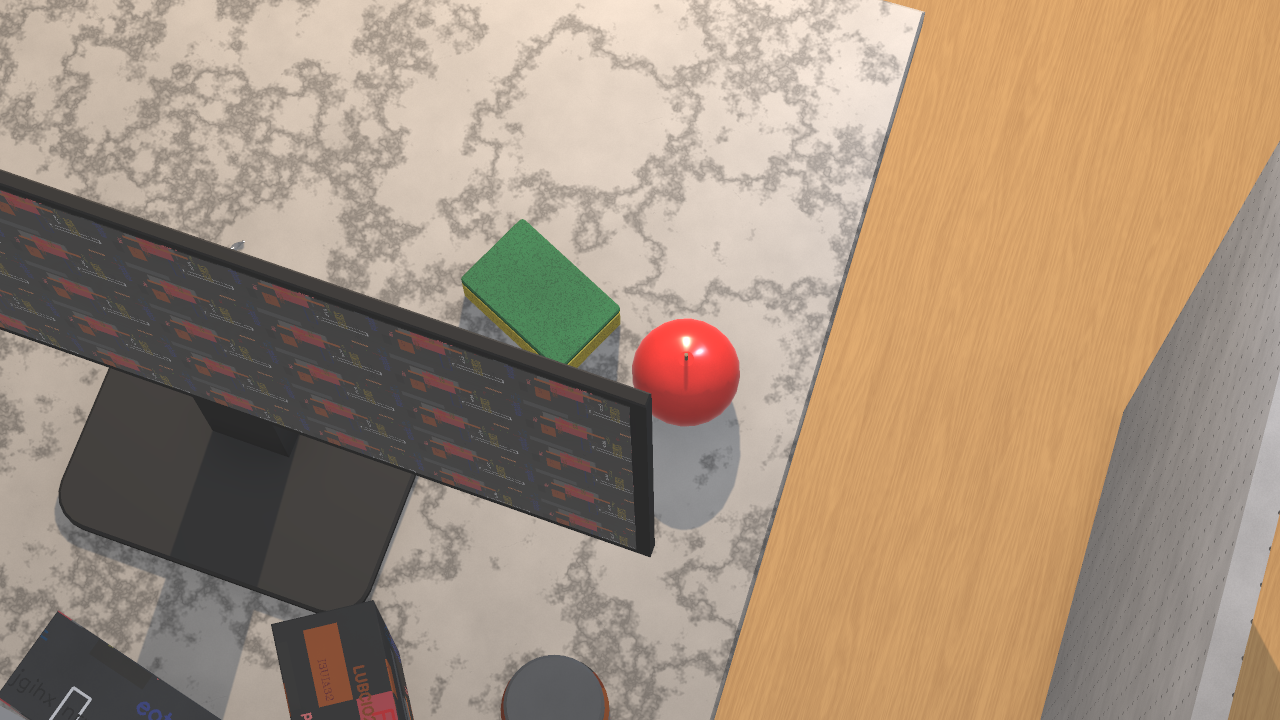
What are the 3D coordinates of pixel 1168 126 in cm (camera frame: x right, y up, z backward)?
(52.1, 23.0, -290.7)

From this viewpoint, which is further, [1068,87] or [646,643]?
[1068,87]

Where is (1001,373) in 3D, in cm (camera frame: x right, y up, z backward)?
(34.8, -1.3, -283.9)

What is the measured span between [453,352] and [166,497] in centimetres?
51.9

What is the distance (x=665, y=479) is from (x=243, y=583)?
286 mm

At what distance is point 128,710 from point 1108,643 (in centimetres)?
88.3

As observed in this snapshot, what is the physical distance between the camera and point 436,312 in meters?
1.993

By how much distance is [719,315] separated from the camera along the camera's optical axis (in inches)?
78.37

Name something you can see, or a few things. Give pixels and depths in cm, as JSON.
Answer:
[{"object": "monitor", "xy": [305, 379], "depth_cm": 166.8}]

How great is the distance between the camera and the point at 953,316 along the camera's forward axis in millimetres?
2855

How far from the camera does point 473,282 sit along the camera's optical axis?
1.961 m

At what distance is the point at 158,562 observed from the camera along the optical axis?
1.948 metres

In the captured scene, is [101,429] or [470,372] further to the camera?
[101,429]

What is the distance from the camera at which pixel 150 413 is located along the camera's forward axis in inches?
77.37

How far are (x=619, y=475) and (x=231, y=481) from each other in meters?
0.424

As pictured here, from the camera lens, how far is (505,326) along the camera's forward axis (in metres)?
1.967

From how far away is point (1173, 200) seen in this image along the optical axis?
2886mm

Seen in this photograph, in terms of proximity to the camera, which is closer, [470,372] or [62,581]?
[470,372]
